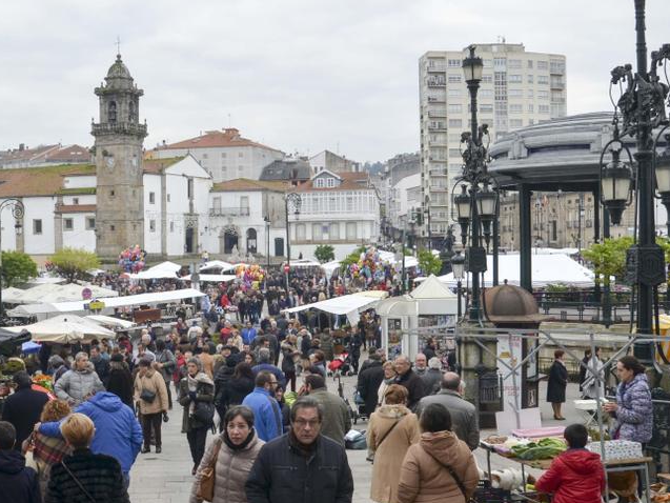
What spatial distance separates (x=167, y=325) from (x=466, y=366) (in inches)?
747

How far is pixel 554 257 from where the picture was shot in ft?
103

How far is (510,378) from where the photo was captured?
15.1 m

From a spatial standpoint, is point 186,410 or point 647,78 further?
point 186,410

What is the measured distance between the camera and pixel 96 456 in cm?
655

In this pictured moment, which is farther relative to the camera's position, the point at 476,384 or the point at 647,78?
the point at 476,384

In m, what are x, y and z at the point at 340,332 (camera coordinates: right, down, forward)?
(0.14, 2.14, 28.98)

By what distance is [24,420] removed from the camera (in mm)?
10066

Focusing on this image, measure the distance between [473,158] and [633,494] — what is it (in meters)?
9.66

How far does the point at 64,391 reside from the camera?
1288 centimetres

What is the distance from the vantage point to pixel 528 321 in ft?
58.0

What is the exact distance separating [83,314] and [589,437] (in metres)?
23.0

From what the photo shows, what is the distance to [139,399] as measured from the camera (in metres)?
14.6

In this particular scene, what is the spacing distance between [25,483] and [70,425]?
19.1 inches

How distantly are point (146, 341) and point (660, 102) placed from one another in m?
11.4

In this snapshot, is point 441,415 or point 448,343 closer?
point 441,415

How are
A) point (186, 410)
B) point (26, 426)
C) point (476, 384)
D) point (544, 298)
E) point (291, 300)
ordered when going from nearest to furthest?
point (26, 426)
point (186, 410)
point (476, 384)
point (544, 298)
point (291, 300)

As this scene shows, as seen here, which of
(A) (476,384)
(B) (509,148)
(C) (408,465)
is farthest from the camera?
(B) (509,148)

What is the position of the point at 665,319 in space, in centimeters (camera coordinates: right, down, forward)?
(531, 109, 1765)

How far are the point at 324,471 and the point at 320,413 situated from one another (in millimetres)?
325

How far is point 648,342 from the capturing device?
984 cm

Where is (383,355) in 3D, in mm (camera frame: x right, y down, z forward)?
(804, 1723, 18121)

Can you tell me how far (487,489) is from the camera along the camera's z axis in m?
8.83
